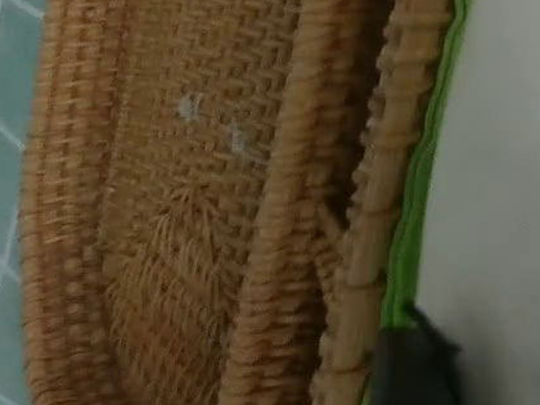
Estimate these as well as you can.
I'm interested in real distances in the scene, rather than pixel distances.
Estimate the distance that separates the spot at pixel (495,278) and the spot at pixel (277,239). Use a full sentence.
The spot at pixel (277,239) lies at a distance from the spot at pixel (495,278) of about 4.7in.
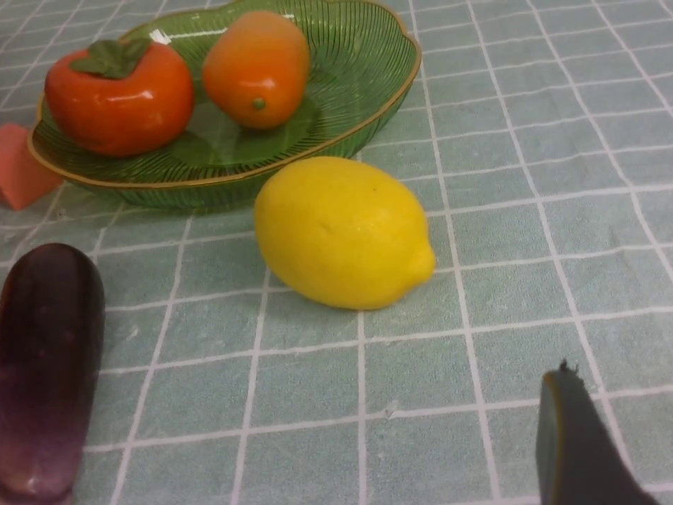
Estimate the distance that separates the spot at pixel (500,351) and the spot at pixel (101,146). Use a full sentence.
The spot at pixel (101,146) lies at a distance from the spot at pixel (500,351) of about 11.3in.
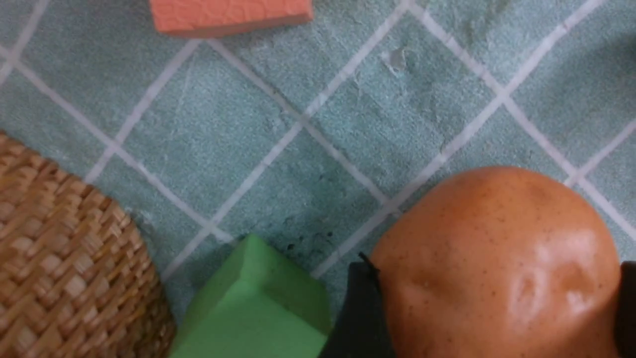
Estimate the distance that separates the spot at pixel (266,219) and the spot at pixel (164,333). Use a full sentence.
The spot at pixel (164,333) lies at a distance from the spot at pixel (266,219) of about 2.0in.
